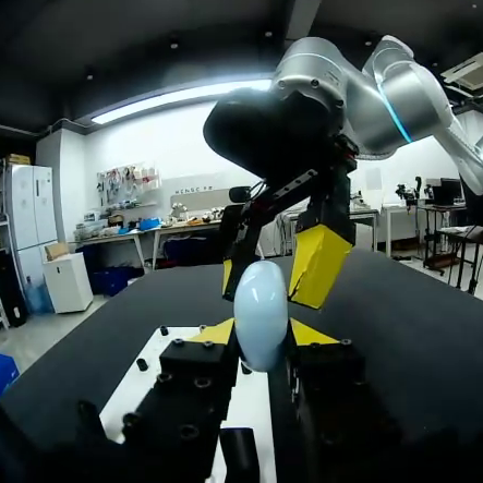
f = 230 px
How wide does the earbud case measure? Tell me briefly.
1.0 inches wide.
